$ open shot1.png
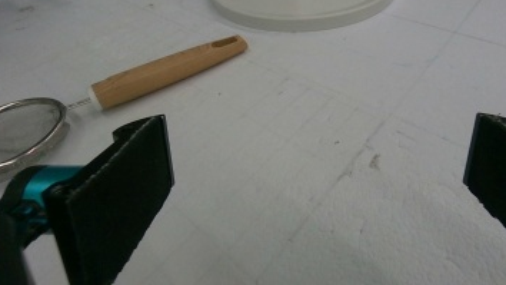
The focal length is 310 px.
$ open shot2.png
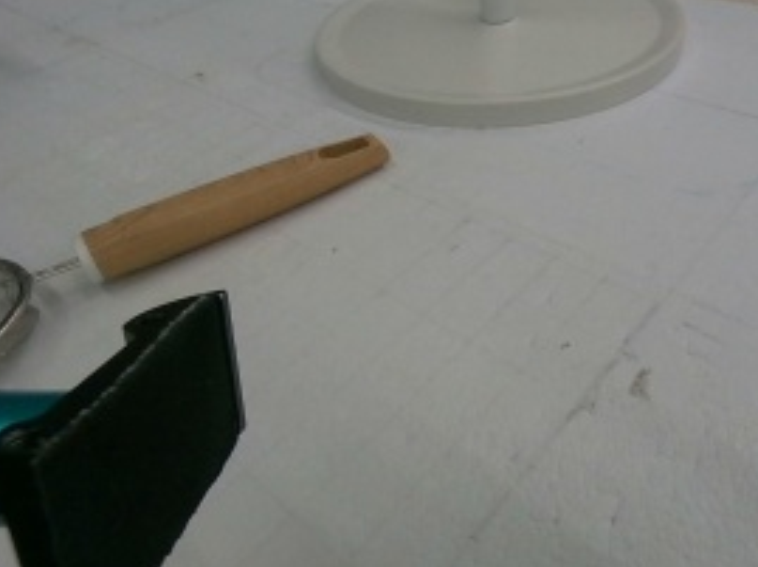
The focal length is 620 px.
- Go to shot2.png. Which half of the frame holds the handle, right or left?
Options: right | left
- left
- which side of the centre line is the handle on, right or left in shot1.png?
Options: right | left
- left
